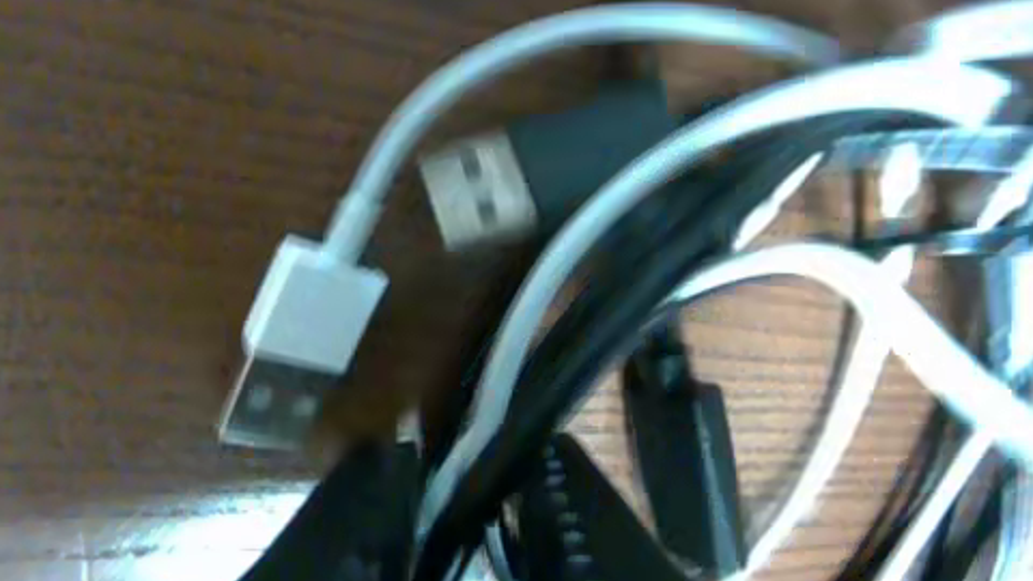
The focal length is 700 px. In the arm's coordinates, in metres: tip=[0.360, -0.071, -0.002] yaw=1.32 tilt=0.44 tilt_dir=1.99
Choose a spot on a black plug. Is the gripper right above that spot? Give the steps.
Black plug: at (558, 162)
Where the gripper would land: (458, 474)
Error right in the picture ≈ 0.016 m
Error up in the picture ≈ 0.041 m
Picture right, in the arm's axes = (cos(yaw), sin(yaw)) = (cos(1.32), sin(1.32)) = (0.248, 0.969)
Picture up, in the arm's axes = (-sin(yaw), cos(yaw)) = (-0.969, 0.248)
Move = error right × picture right + error up × picture up = 0.016 × (0.248, 0.969) + 0.041 × (-0.969, 0.248) = (-0.036, 0.026) m
New position = tip + move = (0.360, -0.071) + (-0.036, 0.026) = (0.324, -0.045) m
Distance to move = √((-0.036)² + 0.026²) = 0.044 m
Lined up (within 0.02 m)? 0.044 ≥ 0.02, so no
